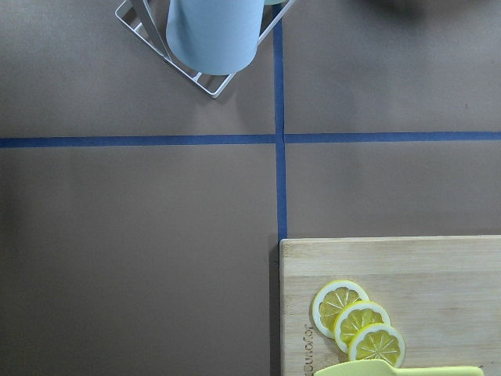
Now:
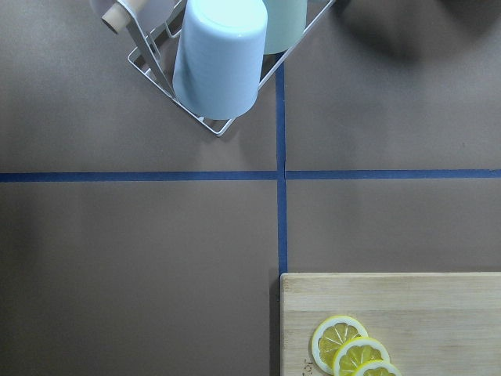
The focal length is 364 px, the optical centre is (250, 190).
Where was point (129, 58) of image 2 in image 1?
[117, 13]
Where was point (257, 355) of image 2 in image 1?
[257, 321]
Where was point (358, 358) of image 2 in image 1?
[359, 321]
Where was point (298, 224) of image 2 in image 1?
[298, 189]
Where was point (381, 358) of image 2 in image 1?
[382, 321]
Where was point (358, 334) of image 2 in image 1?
[359, 298]
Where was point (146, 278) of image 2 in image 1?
[142, 246]
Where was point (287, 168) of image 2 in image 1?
[286, 131]
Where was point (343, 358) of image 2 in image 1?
[344, 322]
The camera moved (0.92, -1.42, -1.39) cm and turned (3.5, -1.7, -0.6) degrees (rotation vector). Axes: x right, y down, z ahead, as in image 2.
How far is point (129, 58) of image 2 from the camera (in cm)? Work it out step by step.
Same point in image 1: (117, 13)
Lens distortion: small
Without the rotation = (117, 13) rotated by (-3.5, 1.7, 0.6) degrees = (134, 40)
Disparity in y = 40 - 58 = -18 px
Pixels from centre = 40 - 190 = -150 px
Depth = (focal length * move down - pixels from centre * move ahead) / disparity = (364 * (-1.42) - (-150) * (-1.39)) / (-18) = (-516.88 - 208.5) / (-18) = -725.38 / (-18) = 40.3 cm
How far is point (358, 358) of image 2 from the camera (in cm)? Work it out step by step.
Same point in image 1: (359, 321)
Lens distortion: small
Without the rotation = (359, 321) rotated by (-3.5, 1.7, 0.6) degrees = (372, 349)
Disparity in x = 372 - 358 = 14 px
Pixels from centre = 372 - 250 = 122 px
Depth = (focal length * move right - pixels from centre * move ahead) / disparity = (364 * 0.92 - 122 * (-1.39)) / 14 = (334.88 - (-169.58)) / 14 = 504.46 / 14 = 36.0 cm
